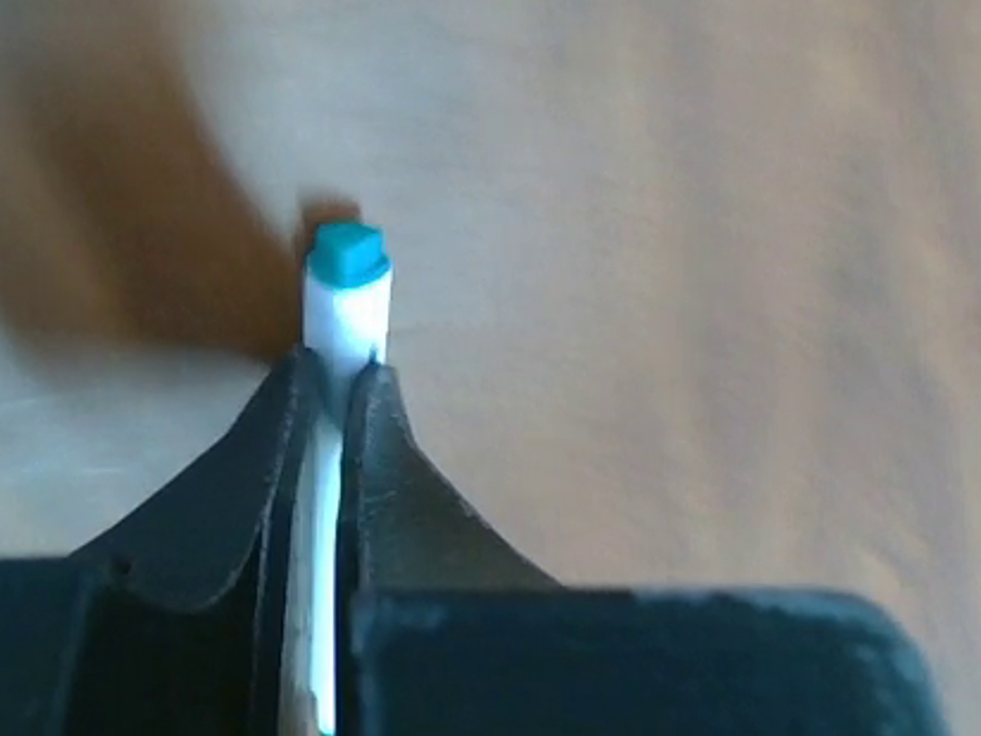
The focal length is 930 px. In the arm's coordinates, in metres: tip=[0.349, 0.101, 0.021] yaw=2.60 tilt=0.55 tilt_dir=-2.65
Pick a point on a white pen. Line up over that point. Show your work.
White pen: pixel (348, 277)
Spot straight below the gripper: (320, 356)
Gap right in the image ≈ 0.003 m
Gap up in the image ≈ 0.019 m
Image right, in the arm's axes = (cos(yaw), sin(yaw)) = (cos(2.60), sin(2.60)) = (-0.857, 0.516)
Image up, in the arm's axes = (-sin(yaw), cos(yaw)) = (-0.516, -0.857)
Move = gap right · image right + gap up · image up = 0.003 · (-0.857, 0.516) + 0.019 · (-0.516, -0.857) = (-0.012, -0.015) m
Target = tip + move = (0.349, 0.101) + (-0.012, -0.015) = (0.337, 0.086) m
Distance to move = √((-0.012)² + (-0.015)²) = 0.019 m
Lined up already (within 0.02 m)? 0.019 < 0.02, so yes
